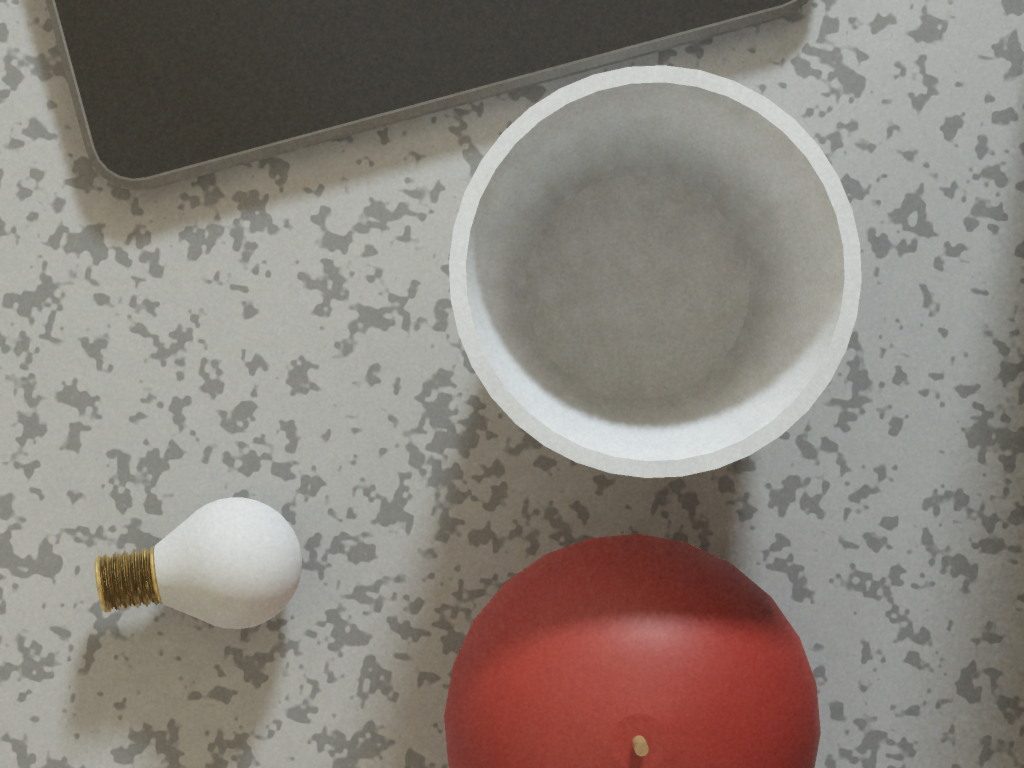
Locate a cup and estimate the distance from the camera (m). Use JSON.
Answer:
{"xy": [655, 271], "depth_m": 0.582}

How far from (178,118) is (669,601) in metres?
0.143

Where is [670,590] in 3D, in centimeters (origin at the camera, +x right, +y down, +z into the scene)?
(2.9, 3.8, 53.0)

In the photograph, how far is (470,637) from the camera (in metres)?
0.546

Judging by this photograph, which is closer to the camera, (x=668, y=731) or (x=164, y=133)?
(x=668, y=731)

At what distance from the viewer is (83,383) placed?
58.6 cm

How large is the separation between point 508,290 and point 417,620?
0.074 metres

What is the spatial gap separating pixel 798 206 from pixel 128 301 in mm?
143

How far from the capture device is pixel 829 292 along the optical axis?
0.520 meters

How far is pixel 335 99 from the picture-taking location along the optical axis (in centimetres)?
57.8

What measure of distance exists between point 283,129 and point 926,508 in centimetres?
15.1

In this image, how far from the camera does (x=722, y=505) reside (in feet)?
1.922

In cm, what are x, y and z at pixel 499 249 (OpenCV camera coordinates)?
(-0.2, -2.5, 54.4)

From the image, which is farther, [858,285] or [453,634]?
[453,634]

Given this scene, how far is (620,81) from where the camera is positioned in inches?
20.10

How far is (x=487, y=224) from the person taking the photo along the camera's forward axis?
525mm

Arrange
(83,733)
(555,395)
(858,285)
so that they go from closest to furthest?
(858,285)
(555,395)
(83,733)

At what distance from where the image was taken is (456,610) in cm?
58.6
